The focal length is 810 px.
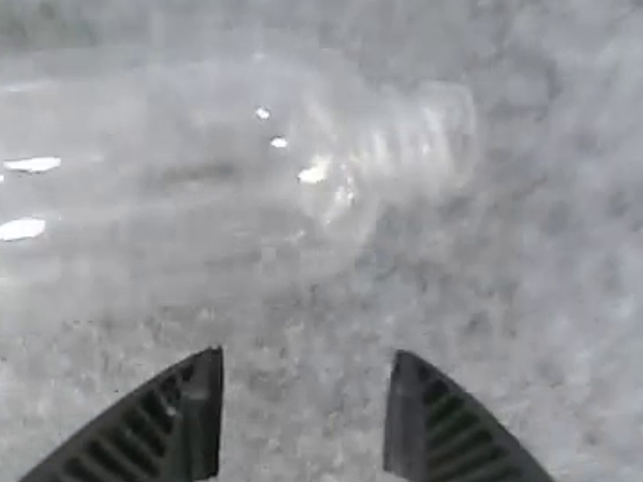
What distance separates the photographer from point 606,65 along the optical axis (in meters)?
0.156

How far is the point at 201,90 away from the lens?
0.486 feet

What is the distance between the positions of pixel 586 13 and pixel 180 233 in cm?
8.7

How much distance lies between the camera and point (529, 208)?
0.511ft

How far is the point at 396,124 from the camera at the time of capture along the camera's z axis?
152 millimetres

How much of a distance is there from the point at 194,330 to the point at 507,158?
0.068 metres

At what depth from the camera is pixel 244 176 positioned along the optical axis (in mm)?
150

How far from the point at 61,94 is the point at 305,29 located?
46 millimetres

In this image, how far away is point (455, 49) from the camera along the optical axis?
15.3 centimetres

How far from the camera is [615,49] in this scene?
0.511 feet

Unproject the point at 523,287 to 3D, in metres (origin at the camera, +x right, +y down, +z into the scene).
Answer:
(0.039, 0.009, 0.156)

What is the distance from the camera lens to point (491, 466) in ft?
0.350

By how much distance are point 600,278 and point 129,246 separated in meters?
0.090

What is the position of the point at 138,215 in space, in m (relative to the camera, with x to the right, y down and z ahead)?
(-0.034, -0.005, 0.148)

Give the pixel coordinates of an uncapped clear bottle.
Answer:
(94,203)
